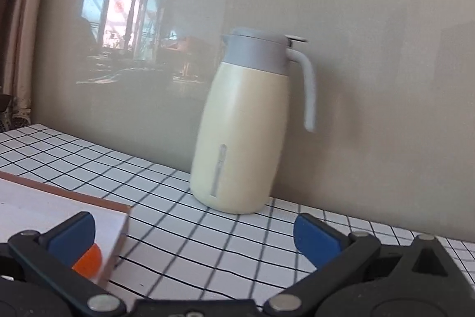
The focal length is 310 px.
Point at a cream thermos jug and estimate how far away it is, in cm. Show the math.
Pixel: (240, 138)
Endpoints: (235, 213), (280, 34)
Apparent size = sqrt((280 - 235)^2 + (213 - 34)^2) = 185 px
Real size: about 27.2 cm
Distance = focal length * real size / apparent size = 310 * 27.2 / 185 = 45.6 cm
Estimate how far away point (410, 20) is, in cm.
43.1
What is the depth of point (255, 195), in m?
0.462
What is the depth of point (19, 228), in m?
0.318
